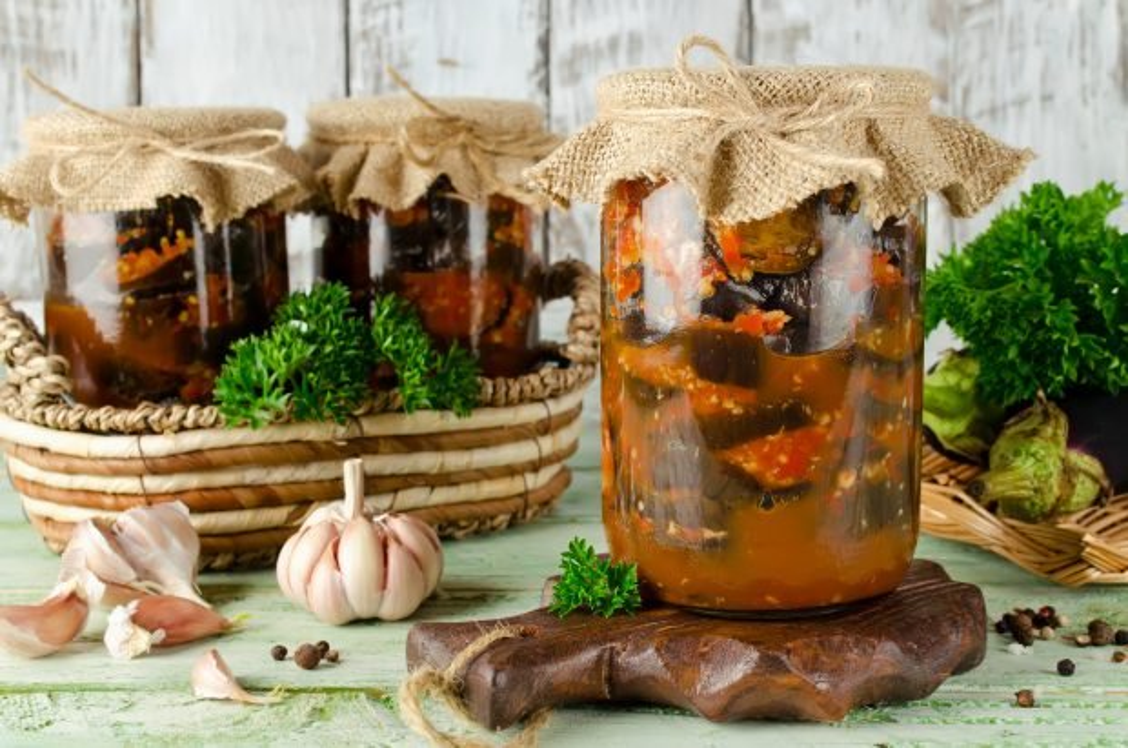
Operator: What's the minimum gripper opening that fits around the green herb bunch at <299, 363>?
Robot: 59 mm.
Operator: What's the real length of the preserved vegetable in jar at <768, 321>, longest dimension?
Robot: 158 mm.
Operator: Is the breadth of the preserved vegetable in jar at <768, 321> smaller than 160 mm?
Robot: Yes.
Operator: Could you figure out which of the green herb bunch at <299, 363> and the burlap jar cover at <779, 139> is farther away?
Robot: The green herb bunch.
